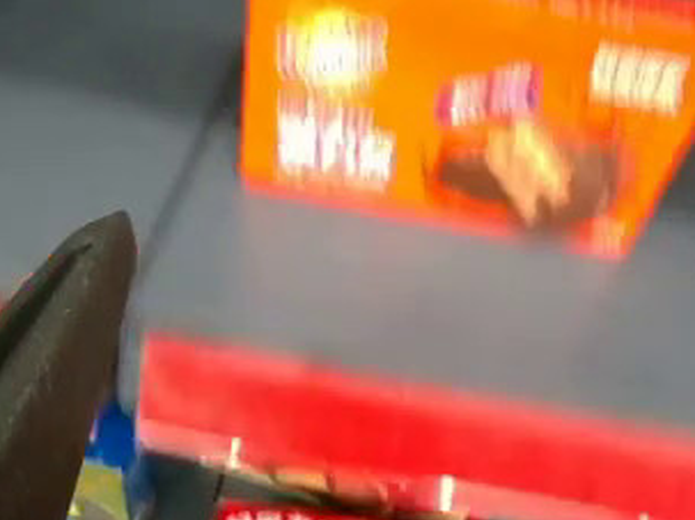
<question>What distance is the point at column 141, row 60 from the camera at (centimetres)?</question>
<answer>40.0</answer>
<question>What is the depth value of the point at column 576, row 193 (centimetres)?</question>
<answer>32.0</answer>
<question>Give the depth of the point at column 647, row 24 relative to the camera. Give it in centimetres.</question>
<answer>27.0</answer>
